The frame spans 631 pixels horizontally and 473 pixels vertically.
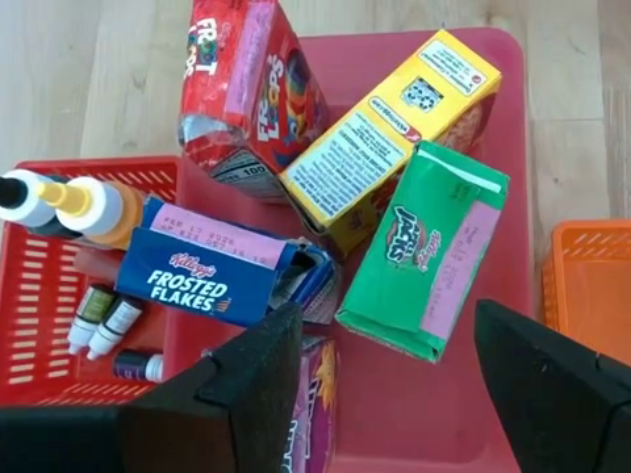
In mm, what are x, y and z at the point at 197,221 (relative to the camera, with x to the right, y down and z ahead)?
(-45, -6, 169)

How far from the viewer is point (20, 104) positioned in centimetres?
35.1

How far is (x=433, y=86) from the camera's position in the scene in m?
0.211

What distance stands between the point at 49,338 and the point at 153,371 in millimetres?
74

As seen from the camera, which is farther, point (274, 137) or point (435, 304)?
point (274, 137)

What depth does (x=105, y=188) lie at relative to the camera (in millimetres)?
215

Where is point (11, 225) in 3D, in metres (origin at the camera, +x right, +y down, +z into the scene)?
(-0.182, -0.007, 0.267)

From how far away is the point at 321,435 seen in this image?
20.2 cm

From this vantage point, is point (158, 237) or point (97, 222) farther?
point (97, 222)

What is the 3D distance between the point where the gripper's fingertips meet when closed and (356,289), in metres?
0.047

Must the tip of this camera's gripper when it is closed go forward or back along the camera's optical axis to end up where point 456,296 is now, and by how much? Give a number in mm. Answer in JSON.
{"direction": "forward", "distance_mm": 45}

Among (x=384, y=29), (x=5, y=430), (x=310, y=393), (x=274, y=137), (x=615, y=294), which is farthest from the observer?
(x=384, y=29)

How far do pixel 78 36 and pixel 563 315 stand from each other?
0.398 m

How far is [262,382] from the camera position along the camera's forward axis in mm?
72

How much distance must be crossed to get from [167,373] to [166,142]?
0.567ft

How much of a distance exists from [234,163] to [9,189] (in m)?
0.109

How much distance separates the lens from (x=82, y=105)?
340 mm

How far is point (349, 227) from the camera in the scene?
221 millimetres

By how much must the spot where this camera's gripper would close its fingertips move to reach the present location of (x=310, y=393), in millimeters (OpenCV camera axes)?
(-20, 46, 71)

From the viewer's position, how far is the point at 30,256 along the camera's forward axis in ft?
0.913

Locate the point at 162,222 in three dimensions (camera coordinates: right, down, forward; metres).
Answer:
(-0.059, -0.005, 0.171)

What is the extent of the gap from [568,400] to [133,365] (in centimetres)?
27.0

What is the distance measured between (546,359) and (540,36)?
28.8 centimetres

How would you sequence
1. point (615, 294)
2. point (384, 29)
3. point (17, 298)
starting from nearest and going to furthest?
point (615, 294)
point (17, 298)
point (384, 29)

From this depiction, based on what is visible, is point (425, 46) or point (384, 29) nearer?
point (425, 46)

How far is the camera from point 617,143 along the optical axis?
0.259m

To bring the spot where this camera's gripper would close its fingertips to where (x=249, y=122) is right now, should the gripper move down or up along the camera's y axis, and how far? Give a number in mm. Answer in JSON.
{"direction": "up", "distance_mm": 66}
